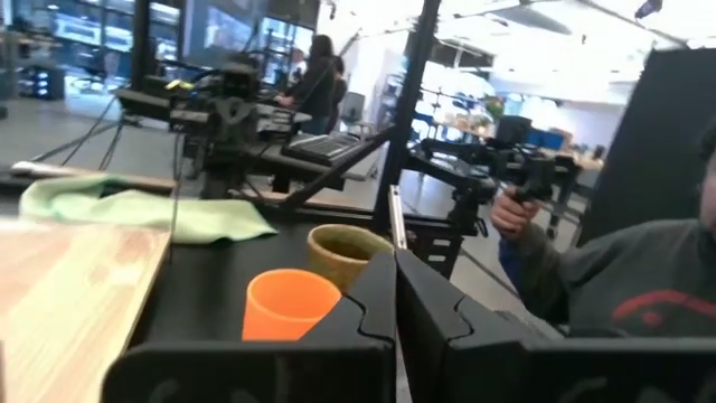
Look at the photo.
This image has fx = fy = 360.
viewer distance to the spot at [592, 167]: 258.0 cm
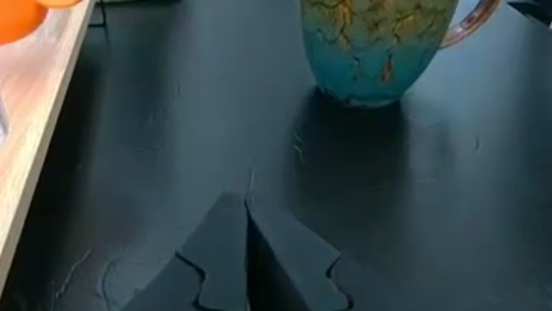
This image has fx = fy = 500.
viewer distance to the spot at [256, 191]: 28.1 cm
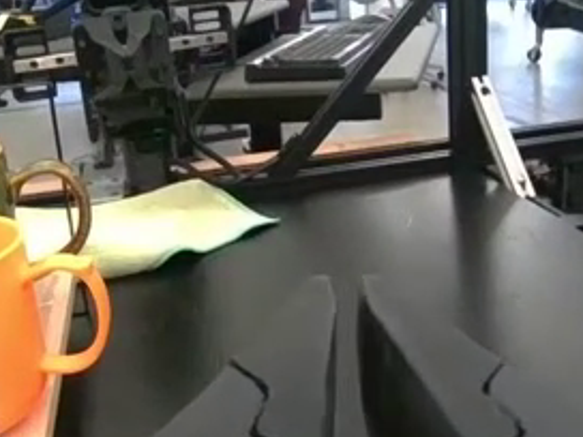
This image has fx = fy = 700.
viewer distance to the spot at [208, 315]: 49.8 cm
